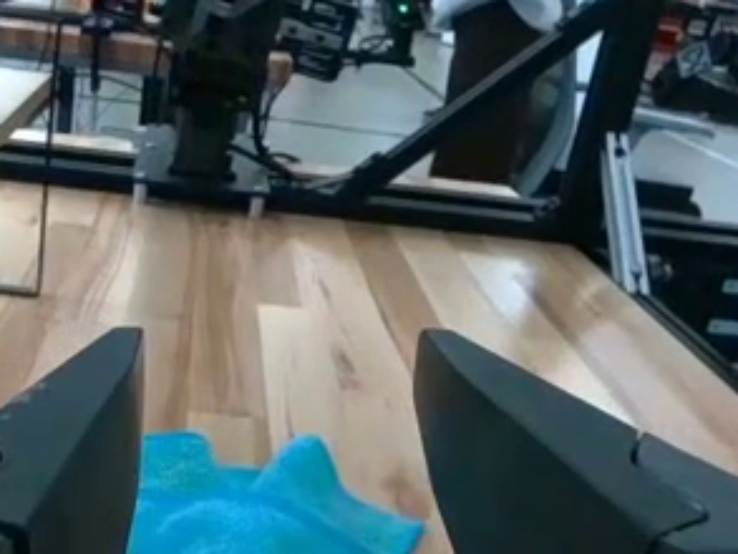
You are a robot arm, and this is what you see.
### Work out which of point (144, 162) and point (11, 542) is closer to the camera.
A: point (144, 162) B: point (11, 542)
B: point (11, 542)

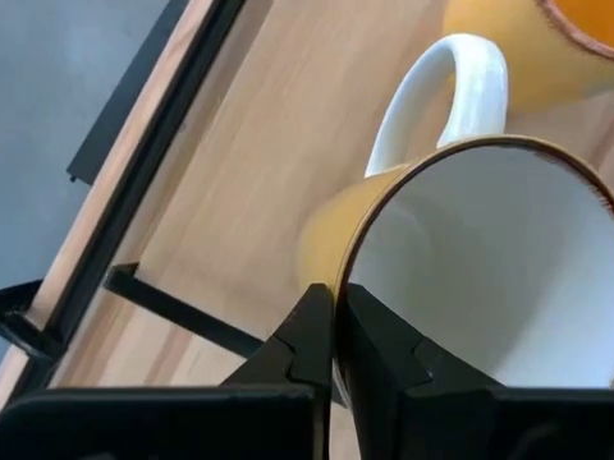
### Work out which of point (372, 332) and point (482, 353) is closer to the camera.
A: point (372, 332) B: point (482, 353)
A: point (372, 332)

